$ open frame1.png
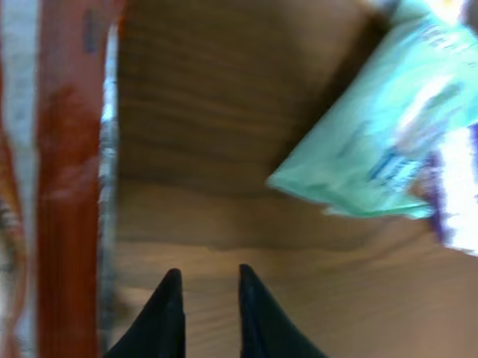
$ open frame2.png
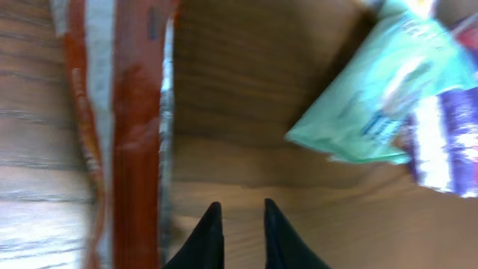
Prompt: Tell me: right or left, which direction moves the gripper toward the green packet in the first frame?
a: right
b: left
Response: a: right

